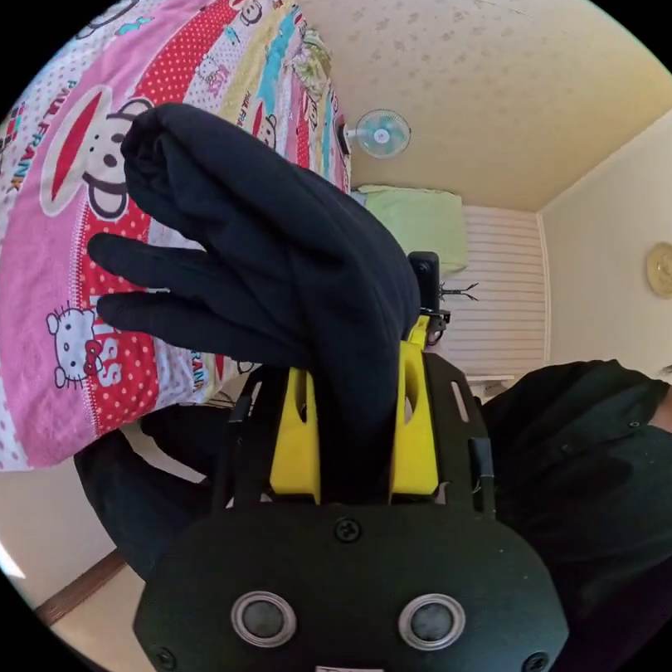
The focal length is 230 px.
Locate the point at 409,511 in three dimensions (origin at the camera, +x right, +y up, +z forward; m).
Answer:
(0.017, -0.044, 0.046)

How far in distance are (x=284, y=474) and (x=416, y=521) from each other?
1.62 inches

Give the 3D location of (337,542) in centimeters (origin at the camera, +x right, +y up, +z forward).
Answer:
(-0.1, -4.7, 4.1)

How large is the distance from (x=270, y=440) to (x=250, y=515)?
29 mm

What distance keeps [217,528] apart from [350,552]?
0.03m

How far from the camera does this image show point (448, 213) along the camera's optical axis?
2107 millimetres

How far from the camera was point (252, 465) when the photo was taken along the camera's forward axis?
2.61 inches

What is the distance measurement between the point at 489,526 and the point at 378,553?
0.03 meters

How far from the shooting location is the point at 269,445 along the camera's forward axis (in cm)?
7.2

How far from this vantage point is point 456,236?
84.68 inches

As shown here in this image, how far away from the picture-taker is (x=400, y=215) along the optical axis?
214.1cm

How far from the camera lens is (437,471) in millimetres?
61

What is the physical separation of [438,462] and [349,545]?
4.0 centimetres

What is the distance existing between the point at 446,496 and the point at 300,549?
43 millimetres

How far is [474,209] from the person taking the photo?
89.51 inches

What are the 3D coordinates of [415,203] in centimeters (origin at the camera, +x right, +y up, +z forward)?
(78.6, 138.0, 210.8)

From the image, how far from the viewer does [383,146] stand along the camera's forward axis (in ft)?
3.85

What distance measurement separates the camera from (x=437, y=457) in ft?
0.21
